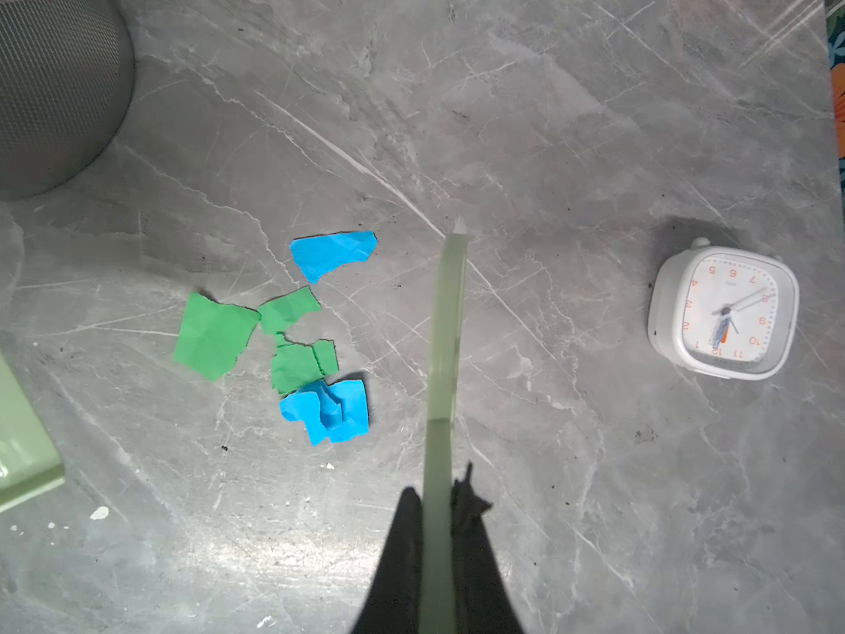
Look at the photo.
Wider than 20 mm? I mean the smaller green scrap at pixel (215, 326). Answer yes or no.
Yes
What's the camera depth reading for the pale green brush?
72 mm
What's the spatial distance between the pale green brush at pixel (437, 557) and the smaller green scrap at pixel (215, 326)?
290 mm
I'd like the distance from the camera to the blue scrap at pixel (321, 255).
312 mm
